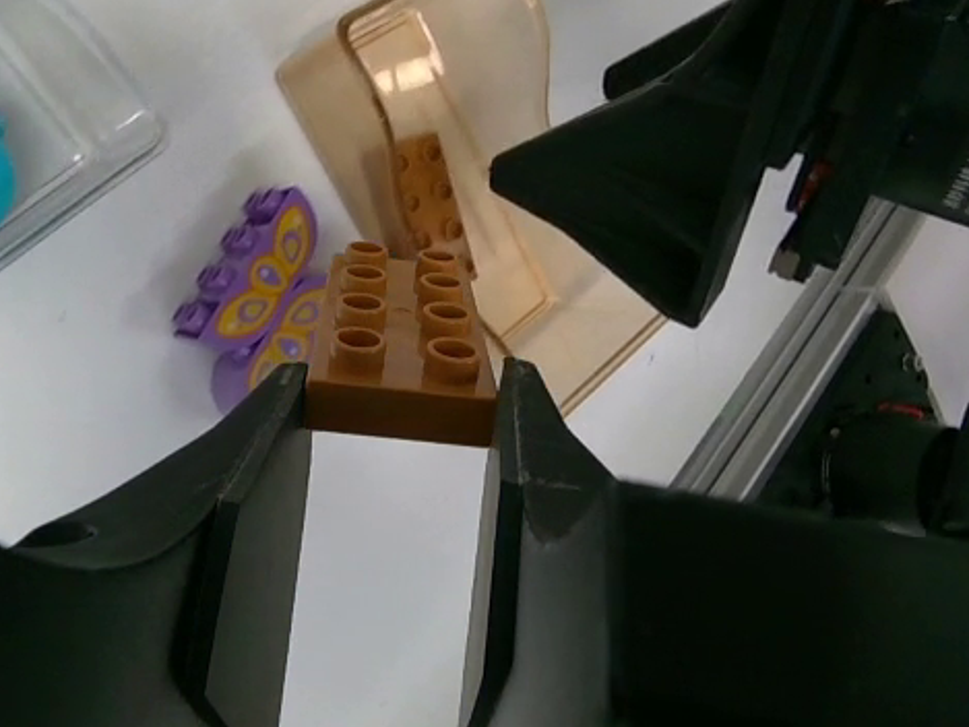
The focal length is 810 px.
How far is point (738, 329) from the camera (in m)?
0.444
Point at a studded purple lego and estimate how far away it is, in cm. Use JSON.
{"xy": [228, 314], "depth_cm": 26.7}
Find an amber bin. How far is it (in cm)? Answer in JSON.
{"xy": [550, 294], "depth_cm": 37.5}
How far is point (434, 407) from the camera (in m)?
0.121
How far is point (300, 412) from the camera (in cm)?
12.3
